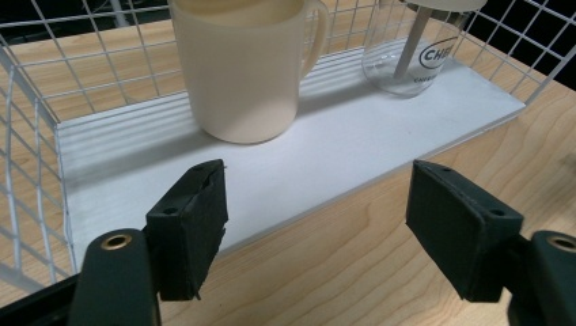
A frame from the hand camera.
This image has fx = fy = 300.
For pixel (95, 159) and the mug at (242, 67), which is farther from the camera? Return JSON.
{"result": "pixel (95, 159)"}

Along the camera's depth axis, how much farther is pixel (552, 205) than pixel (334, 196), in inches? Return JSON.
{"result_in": 1.2}

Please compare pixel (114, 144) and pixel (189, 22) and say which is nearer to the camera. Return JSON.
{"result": "pixel (189, 22)"}

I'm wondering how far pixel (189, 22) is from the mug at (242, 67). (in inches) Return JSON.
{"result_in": 1.4}

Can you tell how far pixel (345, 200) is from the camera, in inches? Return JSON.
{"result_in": 8.7}

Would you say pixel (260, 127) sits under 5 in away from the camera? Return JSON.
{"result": false}

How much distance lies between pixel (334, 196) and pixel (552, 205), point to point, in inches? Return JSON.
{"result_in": 7.2}

